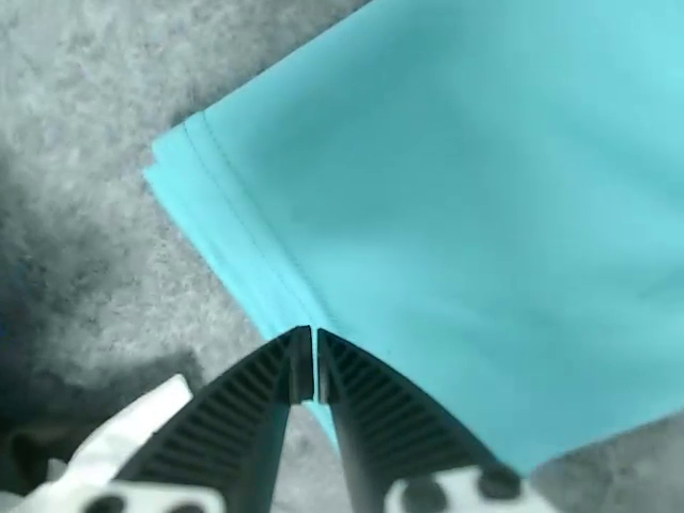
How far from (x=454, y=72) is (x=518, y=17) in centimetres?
2.3

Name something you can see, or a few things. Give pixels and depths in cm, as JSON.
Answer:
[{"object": "teal shirt", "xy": [480, 214], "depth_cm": 15.5}]

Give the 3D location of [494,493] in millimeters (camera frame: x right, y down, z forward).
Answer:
(23, 35, 72)

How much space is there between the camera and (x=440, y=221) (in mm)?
157

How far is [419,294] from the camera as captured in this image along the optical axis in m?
0.163

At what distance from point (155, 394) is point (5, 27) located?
0.127 m

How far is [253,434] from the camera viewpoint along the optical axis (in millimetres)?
92

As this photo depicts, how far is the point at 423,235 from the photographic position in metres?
0.158

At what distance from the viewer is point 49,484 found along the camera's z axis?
15.0 cm

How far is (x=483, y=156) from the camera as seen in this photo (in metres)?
0.151

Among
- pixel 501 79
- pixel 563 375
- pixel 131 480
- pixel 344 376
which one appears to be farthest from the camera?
pixel 563 375

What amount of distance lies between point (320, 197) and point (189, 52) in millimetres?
60

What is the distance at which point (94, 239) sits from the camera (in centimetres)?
16.6

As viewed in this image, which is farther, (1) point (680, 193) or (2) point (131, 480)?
(1) point (680, 193)

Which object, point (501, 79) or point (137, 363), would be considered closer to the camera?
point (501, 79)

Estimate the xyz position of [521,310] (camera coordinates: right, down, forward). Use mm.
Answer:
(60, 18, 162)

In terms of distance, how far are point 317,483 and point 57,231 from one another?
131 mm

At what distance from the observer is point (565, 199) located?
0.500ft
